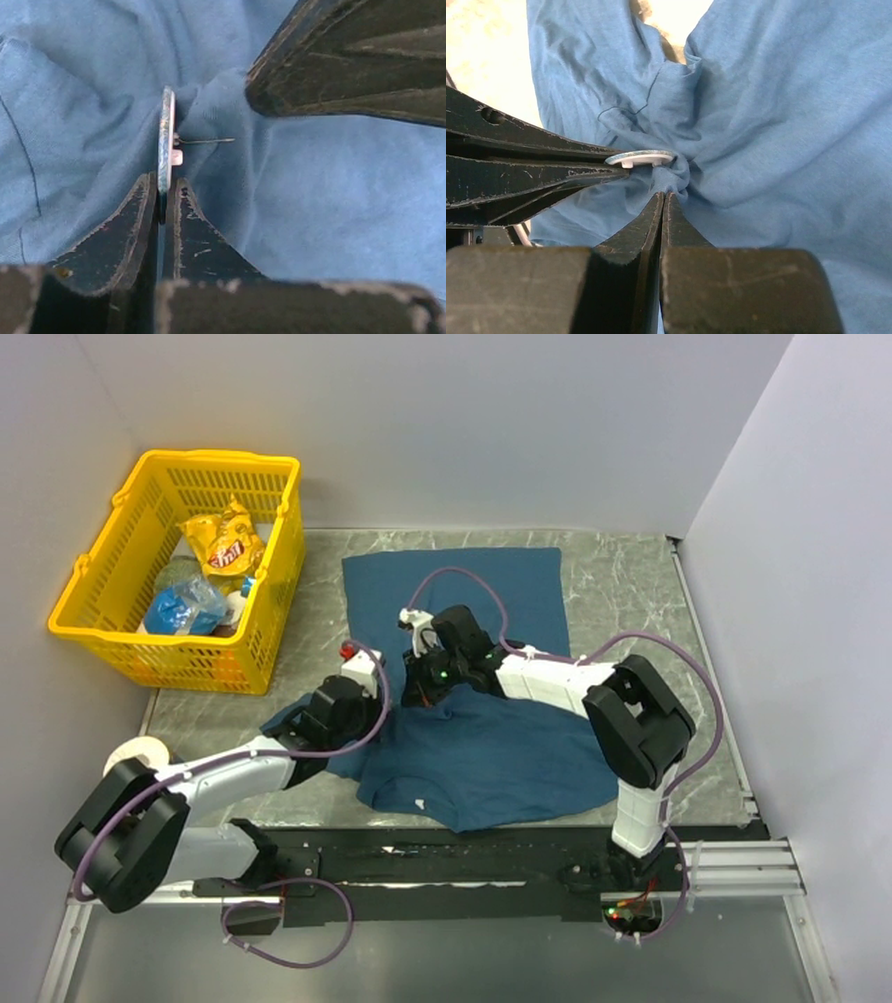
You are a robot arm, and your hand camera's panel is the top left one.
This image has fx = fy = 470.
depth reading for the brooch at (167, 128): 5.3 inches.
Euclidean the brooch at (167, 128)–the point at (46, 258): 2.5 inches.
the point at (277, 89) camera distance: 5.1 inches.
